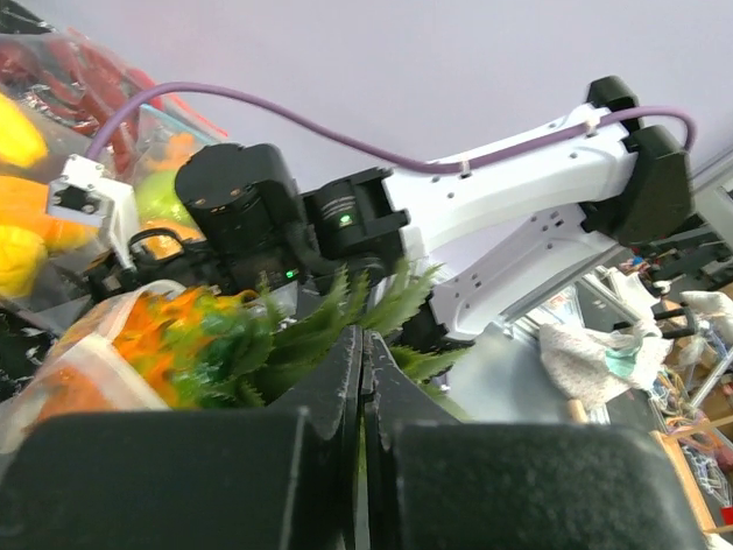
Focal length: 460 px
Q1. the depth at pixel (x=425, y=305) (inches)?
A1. 20.9 in

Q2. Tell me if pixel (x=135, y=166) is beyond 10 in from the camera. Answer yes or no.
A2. yes

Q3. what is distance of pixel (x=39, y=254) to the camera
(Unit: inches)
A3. 15.5 in

